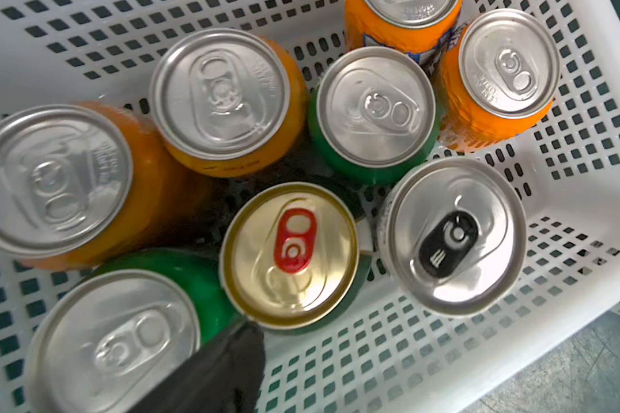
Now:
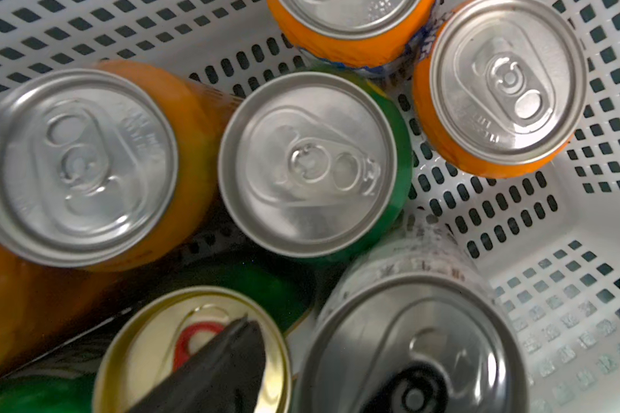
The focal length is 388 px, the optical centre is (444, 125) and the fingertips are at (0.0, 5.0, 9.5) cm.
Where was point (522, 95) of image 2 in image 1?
[518, 74]
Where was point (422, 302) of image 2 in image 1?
[461, 178]
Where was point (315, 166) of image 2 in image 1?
[381, 108]
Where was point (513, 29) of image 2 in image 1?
[513, 32]
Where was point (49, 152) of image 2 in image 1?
[201, 82]
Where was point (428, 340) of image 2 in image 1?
[466, 199]
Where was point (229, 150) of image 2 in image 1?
[323, 93]
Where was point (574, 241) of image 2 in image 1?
[544, 217]
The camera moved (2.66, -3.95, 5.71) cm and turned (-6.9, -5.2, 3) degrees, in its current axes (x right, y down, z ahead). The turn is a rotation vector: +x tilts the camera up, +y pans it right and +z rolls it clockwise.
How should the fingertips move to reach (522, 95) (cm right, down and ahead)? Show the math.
Match in image 1: (518, 74)
Lens distortion: small
Corrected for the turn = (518, 74) rotated by (6.9, 5.2, -3) degrees = (553, 19)
Shift in y = 19 - 95 = -76 px
Pixels from centre = 19 - 125 = -106 px
Depth = (focal length * move down - pixels from centre * move ahead) / shift = (388 * (-3.95) - (-106) * 5.71) / (-76) = (-1532.6 - (-605.26)) / (-76) = -927.34 / (-76) = 12.2 cm
Right of the camera = (x - centre x) * depth / focal length = (522 - 444) * 12.2 / 388 = 2.5 cm
Down from the camera = (y - centre y) * depth / focal length = (95 - 125) * 12.2 / 388 = -0.9 cm
Offset = (right, down, depth) - fingertips = (2.5, -0.9, 12.2) - (0.0, 5.0, 9.5) = (2.5, -5.9, 2.7) cm
Between the fingers? no
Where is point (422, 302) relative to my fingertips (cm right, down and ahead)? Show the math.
Match in image 1: (461, 178)
Lens distortion: small
Corrected for the turn = (461, 178) rotated by (6.9, 5.2, -3) degrees = (498, 129)
Shift in y = 129 - 302 = -173 px
Pixels from centre = 129 - 125 = 4 px
Depth = (focal length * move down - pixels from centre * move ahead) / shift = (388 * (-3.95) - 4 * 5.71) / (-173) = (-1532.6 - 22.84) / (-173) = -1555.44 / (-173) = 9.0 cm
Right of the camera ~ -0.5 cm
Down from the camera ~ 3.8 cm
Offset = (right, down, depth) - fingertips = (-0.5, 3.8, 9.0) - (0.0, 5.0, 9.5) = (-0.5, -1.2, -0.5) cm
Between the fingers? maybe
